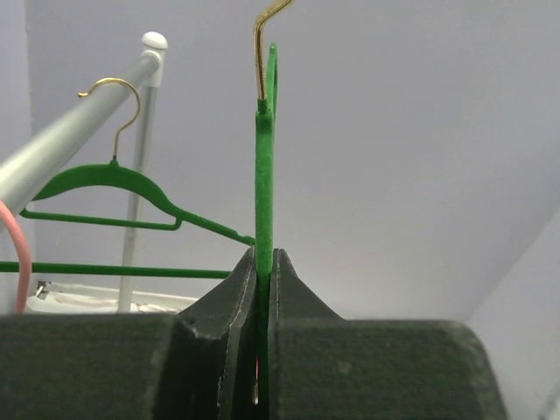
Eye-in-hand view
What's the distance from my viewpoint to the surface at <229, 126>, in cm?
65.4

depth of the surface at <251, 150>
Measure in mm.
685

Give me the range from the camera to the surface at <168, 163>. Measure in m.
0.675

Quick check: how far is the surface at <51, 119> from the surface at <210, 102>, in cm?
28.2

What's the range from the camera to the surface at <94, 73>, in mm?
575

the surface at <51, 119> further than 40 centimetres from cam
yes

